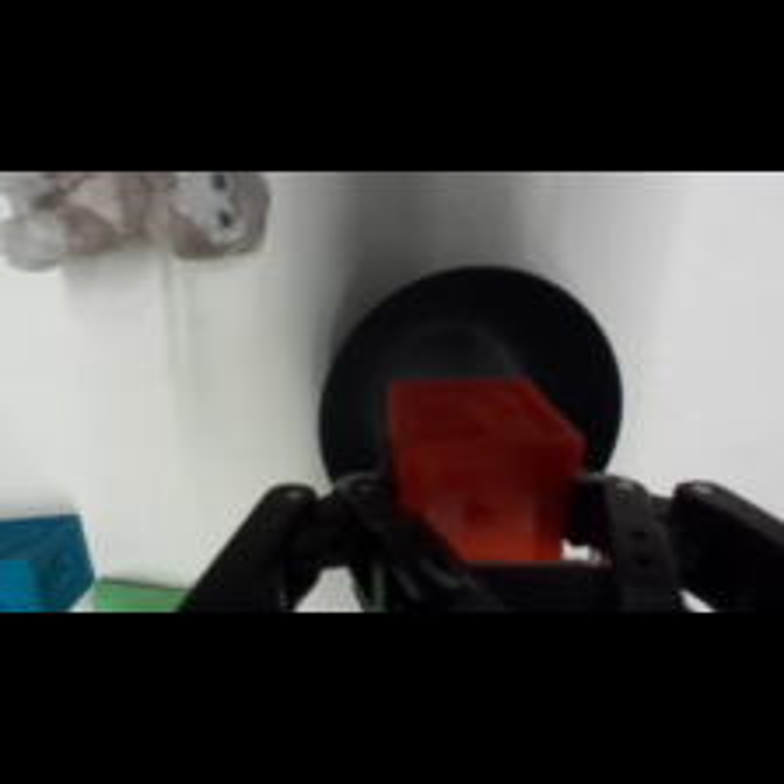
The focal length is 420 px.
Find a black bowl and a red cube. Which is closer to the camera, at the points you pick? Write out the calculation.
Black bowl: at (358, 376), depth ≈ 26.3 cm
Red cube: at (477, 474), depth ≈ 12.0 cm
Depths: 12.0 < 26.3
Closer to the camera: red cube
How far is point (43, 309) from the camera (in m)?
0.266
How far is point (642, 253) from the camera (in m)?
0.285
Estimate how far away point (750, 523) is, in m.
0.100
